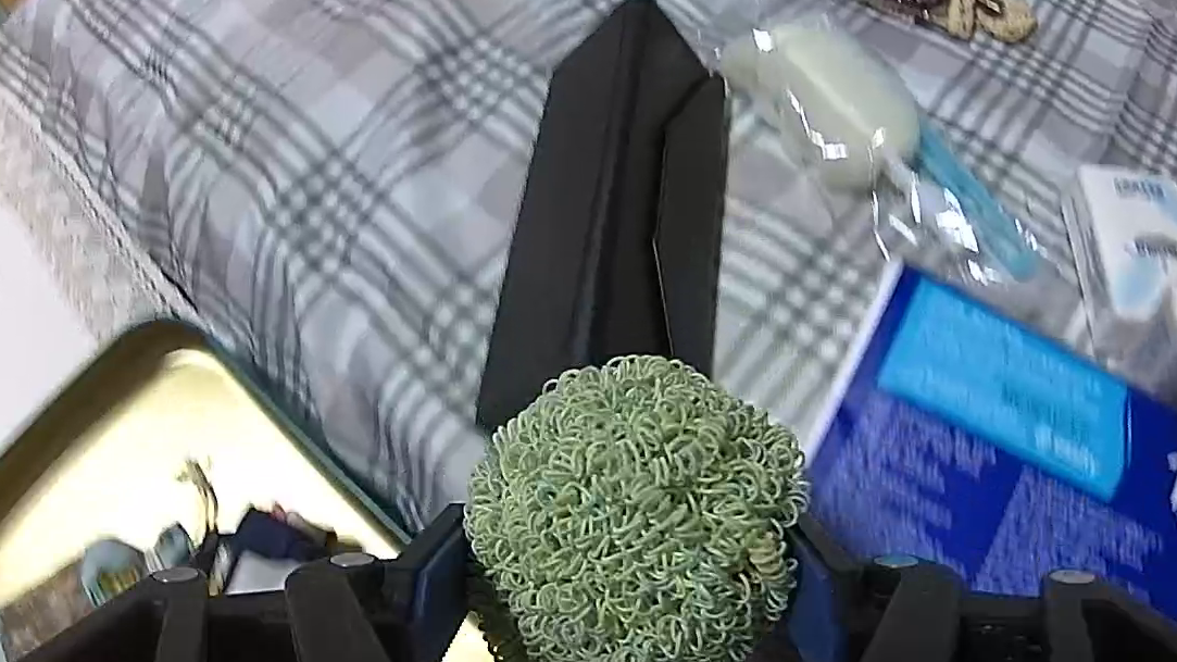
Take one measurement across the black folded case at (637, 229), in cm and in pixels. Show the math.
Physical size ≈ 7.5 cm
Edges: (519, 204), (721, 248)
Size in the image = sqrt((721 - 519)^2 + (248 - 204)^2) = 207 px
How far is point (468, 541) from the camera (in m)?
0.128
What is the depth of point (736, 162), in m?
0.319
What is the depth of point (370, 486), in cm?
31.0
